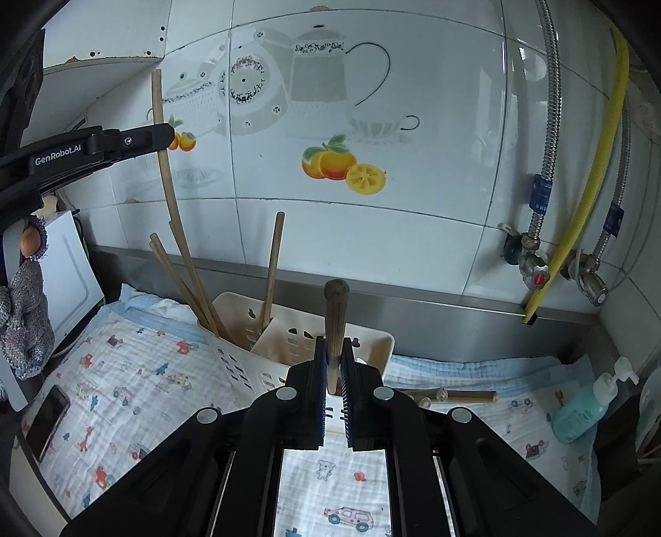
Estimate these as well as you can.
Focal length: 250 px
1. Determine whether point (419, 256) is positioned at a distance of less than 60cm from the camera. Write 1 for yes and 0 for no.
1
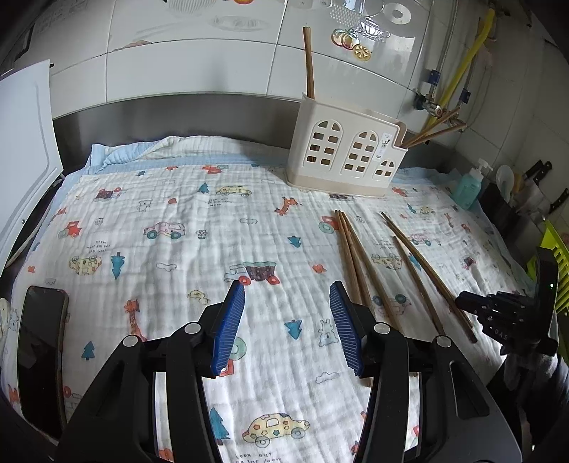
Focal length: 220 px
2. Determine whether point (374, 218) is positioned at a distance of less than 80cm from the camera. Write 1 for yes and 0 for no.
1
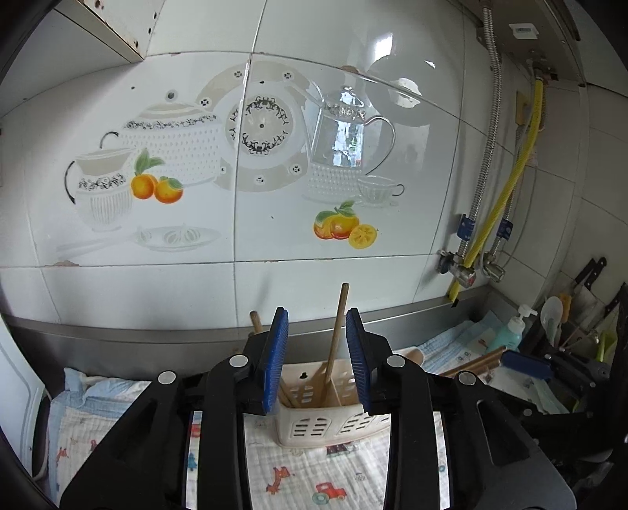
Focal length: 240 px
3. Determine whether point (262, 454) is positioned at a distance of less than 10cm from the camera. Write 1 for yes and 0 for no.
0
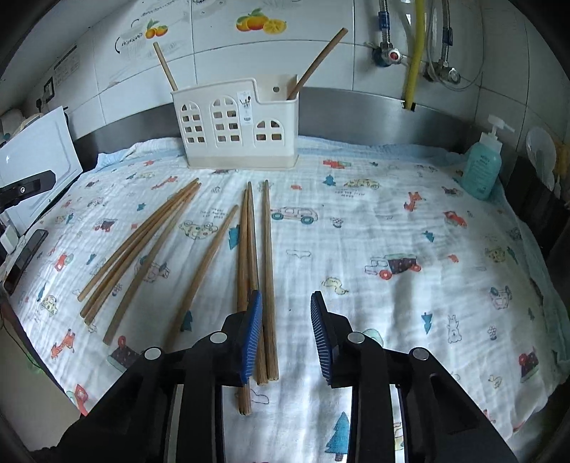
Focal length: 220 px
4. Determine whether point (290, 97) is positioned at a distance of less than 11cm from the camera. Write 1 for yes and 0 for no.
0
